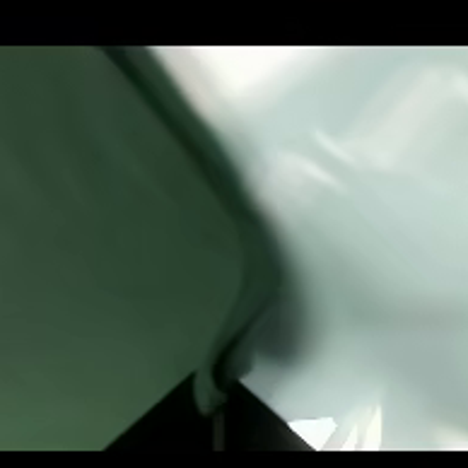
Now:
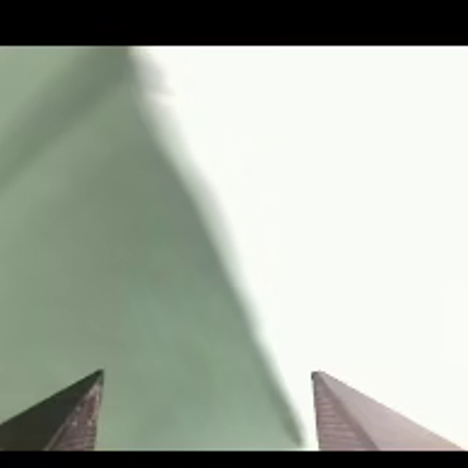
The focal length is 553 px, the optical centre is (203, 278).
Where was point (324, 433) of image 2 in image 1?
moved
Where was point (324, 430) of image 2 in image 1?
moved
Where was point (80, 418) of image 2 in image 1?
on the gripper
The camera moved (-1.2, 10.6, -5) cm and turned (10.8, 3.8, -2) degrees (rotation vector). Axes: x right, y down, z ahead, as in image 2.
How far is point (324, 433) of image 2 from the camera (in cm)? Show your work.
Match in image 1: it moved, so can't triangulate
Depth ~ 18.3 cm
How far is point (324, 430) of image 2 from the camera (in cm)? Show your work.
Match in image 1: it moved, so can't triangulate
Depth ~ 18.3 cm
